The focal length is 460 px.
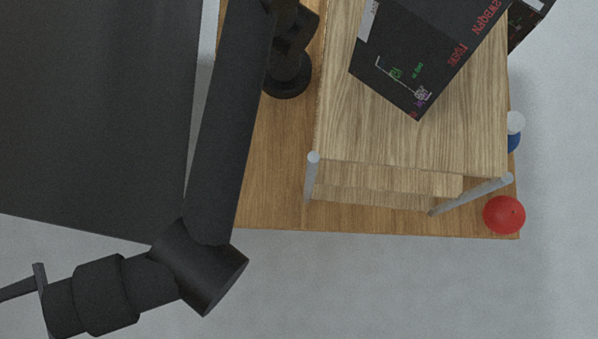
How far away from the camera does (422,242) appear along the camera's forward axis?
1.487 m

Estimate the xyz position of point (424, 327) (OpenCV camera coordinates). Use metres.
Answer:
(0.389, 0.489, 1.428)

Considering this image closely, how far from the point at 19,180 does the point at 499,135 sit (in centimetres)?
60.9

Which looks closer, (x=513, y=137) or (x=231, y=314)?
(x=513, y=137)

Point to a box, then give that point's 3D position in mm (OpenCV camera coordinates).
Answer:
(422, 36), at (100, -108, 372)

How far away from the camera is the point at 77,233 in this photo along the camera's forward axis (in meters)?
1.482

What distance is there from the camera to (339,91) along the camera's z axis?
51.1 cm

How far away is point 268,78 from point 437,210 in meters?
0.349

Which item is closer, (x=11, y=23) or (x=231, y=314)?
(x=11, y=23)

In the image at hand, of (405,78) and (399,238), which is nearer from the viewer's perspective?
(405,78)

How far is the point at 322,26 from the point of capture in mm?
839

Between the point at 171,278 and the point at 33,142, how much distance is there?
350 mm

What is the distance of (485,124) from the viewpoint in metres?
0.504

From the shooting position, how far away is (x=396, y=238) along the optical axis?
1.489 meters

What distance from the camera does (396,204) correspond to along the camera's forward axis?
75.5cm

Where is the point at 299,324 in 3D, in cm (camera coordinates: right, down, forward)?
(0.1, 47.8, 142.6)

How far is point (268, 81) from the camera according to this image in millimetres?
776

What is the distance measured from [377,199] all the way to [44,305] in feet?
1.636
